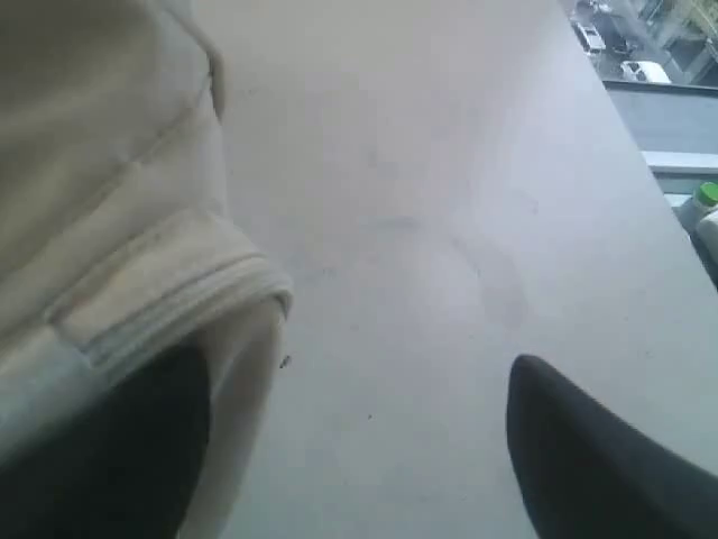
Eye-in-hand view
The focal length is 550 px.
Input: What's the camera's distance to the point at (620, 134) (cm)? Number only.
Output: 40.7
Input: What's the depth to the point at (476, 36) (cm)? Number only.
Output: 44.2
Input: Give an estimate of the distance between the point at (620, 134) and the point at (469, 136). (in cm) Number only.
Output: 12.2
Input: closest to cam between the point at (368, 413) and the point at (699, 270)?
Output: point at (368, 413)
